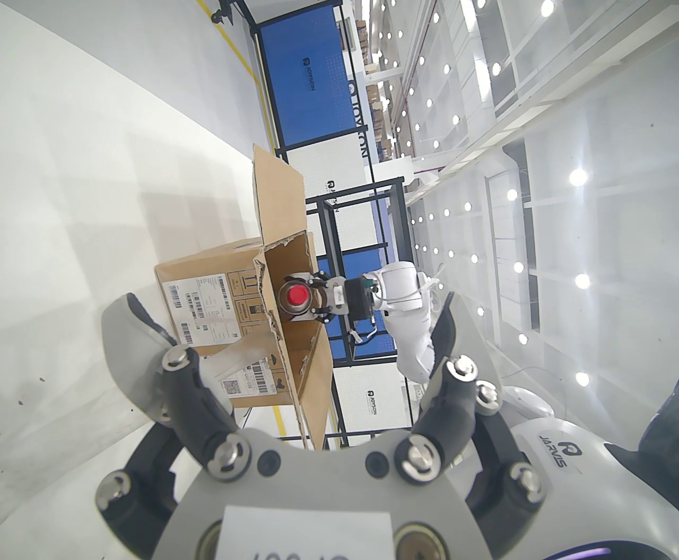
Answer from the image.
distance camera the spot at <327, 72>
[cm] 292.6
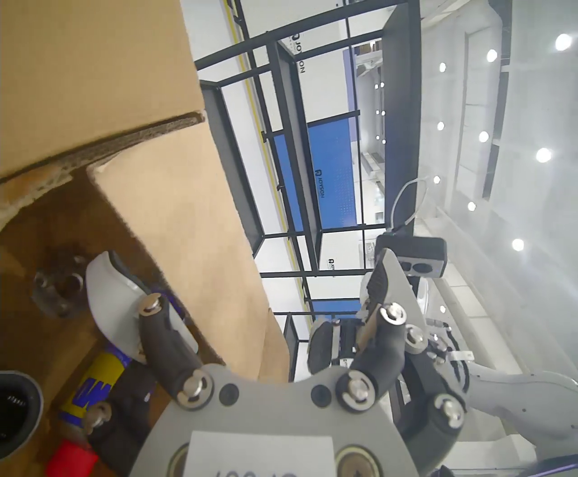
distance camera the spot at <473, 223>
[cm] 400.5
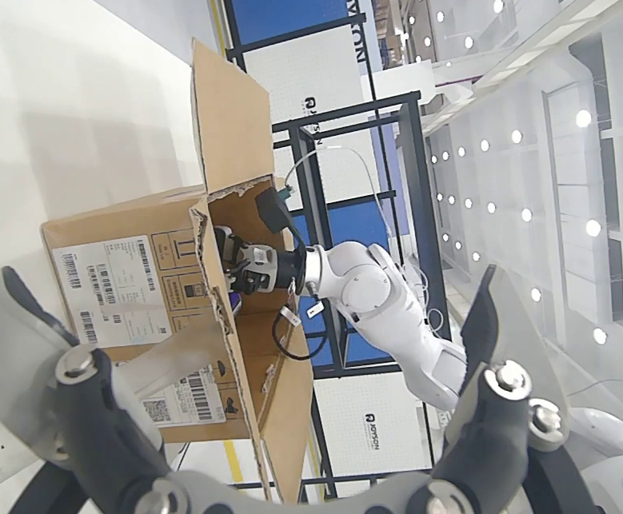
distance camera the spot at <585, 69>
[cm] 411.3
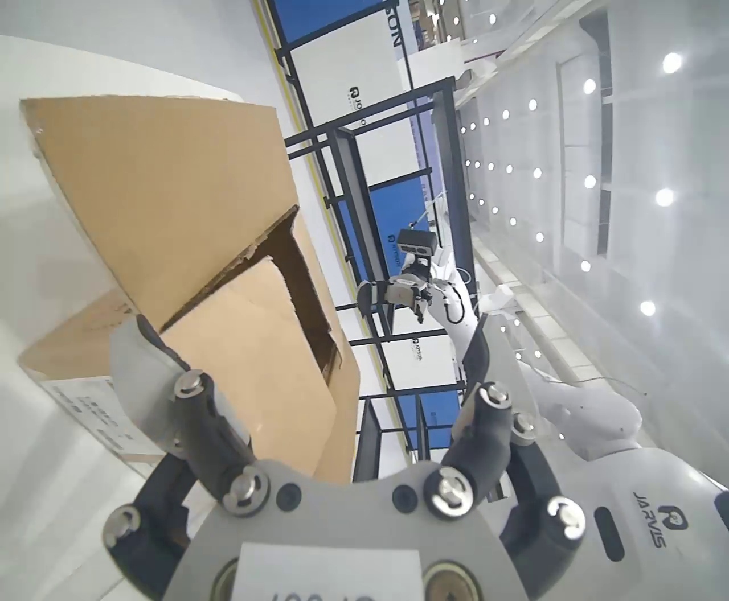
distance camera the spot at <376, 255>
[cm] 111.9
